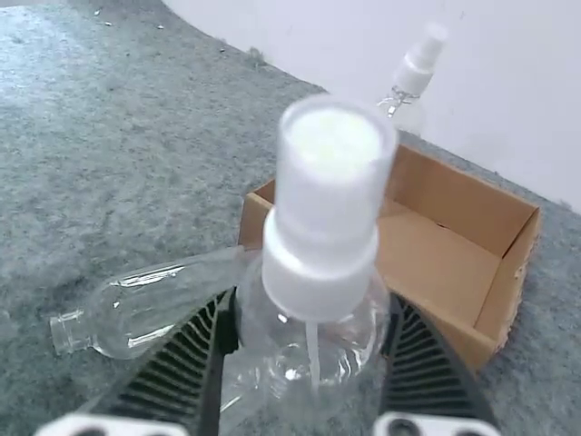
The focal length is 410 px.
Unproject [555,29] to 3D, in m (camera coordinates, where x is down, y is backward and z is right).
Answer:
(-0.174, -0.374, 0.233)

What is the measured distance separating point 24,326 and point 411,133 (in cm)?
27.5

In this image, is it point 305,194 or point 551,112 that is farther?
point 551,112

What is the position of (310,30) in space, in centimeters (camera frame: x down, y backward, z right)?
(-24.0, -52.2, 1.4)

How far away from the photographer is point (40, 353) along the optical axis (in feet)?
0.681

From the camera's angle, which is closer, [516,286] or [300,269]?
[300,269]

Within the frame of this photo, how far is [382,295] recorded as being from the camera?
11.2cm

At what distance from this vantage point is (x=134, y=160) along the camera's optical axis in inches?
13.59

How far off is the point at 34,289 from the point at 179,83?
0.314 meters

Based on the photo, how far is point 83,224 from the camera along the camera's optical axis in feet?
0.916

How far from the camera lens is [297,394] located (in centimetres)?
11.7

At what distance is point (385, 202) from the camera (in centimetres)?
36.5

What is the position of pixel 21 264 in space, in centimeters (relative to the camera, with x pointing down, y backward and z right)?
(2.7, -24.5, -16.6)

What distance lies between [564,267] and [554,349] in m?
0.100

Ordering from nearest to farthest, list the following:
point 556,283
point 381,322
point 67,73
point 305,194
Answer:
point 305,194, point 381,322, point 556,283, point 67,73

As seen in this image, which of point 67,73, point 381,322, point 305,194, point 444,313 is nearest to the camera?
point 305,194

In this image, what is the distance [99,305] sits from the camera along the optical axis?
0.769ft

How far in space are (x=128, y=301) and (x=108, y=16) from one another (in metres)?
0.519

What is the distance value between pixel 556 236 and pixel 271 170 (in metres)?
0.272

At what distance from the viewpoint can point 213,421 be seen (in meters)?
0.088

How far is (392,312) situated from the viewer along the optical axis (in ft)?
0.368

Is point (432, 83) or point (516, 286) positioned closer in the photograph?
point (516, 286)

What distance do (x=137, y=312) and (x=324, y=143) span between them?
20.3 centimetres
